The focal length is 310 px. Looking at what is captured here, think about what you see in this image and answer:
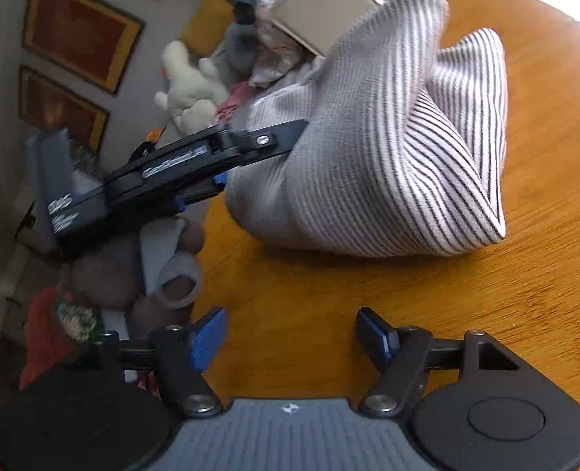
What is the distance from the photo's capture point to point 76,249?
6.54 inches

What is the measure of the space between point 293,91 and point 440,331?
18.9 centimetres

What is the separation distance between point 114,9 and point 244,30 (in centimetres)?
100.9

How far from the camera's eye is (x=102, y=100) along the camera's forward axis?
1.887 metres

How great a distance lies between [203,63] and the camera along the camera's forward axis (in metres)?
1.294

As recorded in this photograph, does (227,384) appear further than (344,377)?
Yes

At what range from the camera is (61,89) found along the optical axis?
177.6cm

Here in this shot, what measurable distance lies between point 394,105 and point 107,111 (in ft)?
8.452

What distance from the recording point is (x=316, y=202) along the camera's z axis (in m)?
0.148

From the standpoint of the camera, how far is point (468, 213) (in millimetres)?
103

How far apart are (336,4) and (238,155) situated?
0.707m

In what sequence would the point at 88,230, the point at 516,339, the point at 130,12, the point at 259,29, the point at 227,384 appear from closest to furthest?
the point at 516,339, the point at 88,230, the point at 227,384, the point at 259,29, the point at 130,12

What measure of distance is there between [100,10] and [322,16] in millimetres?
1662

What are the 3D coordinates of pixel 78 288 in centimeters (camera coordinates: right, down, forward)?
(-13.7, 3.4, 16.2)

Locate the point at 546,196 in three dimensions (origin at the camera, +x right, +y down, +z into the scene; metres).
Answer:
(0.115, -0.018, 0.101)

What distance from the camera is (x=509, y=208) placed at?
11.6 centimetres

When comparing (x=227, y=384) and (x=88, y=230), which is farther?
(x=227, y=384)

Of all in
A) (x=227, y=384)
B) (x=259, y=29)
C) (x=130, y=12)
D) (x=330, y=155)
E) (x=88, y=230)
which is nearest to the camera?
(x=330, y=155)

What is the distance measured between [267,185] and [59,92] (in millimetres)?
2751

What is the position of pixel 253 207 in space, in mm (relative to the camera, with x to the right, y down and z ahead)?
(-24, -19, 202)

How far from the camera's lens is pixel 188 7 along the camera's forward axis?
1298 mm

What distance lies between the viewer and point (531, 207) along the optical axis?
106 mm

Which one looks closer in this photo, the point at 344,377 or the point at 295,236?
the point at 344,377
